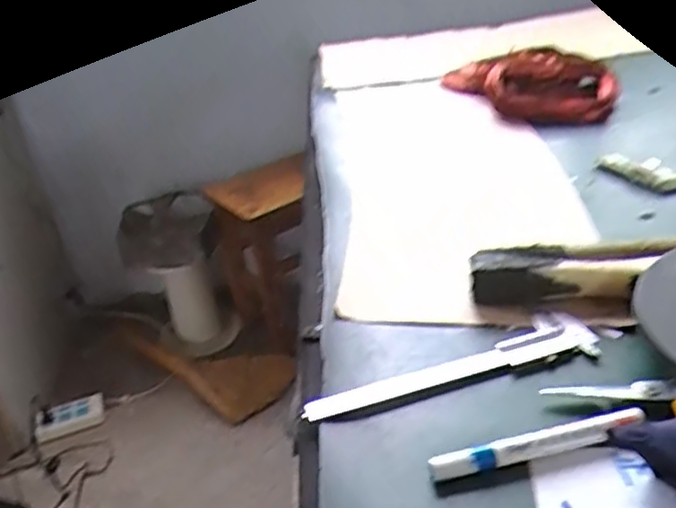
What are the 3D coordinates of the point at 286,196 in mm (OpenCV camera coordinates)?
(-127, -142, 1645)

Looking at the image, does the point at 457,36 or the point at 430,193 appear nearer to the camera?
the point at 430,193

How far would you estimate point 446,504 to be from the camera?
1.357 feet

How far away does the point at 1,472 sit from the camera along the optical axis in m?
1.442

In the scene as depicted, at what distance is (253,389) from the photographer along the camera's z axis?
1594 millimetres

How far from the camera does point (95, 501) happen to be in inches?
53.81

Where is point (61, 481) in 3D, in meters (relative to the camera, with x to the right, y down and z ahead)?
(-0.575, 0.473, 1.390)

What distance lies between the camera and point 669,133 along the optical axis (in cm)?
108.7

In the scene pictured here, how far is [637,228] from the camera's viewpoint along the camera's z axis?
70.0 cm

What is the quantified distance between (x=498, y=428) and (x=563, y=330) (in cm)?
11.1

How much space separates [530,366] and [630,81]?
718 millimetres

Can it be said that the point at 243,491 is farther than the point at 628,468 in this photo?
Yes

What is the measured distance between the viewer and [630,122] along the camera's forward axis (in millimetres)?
1068

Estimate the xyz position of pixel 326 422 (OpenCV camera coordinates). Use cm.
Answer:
(-0.8, 11.9, 47.2)

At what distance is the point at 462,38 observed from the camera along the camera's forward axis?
56.69 inches

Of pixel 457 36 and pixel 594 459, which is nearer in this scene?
pixel 594 459

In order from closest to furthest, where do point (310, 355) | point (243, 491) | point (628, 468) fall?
point (628, 468)
point (310, 355)
point (243, 491)

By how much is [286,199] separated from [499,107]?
28.18 inches

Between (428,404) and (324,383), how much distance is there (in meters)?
0.080

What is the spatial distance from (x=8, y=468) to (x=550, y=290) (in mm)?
1337

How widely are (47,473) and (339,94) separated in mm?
1041

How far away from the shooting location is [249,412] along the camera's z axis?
1563mm

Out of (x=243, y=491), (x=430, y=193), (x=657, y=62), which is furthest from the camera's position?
(x=243, y=491)
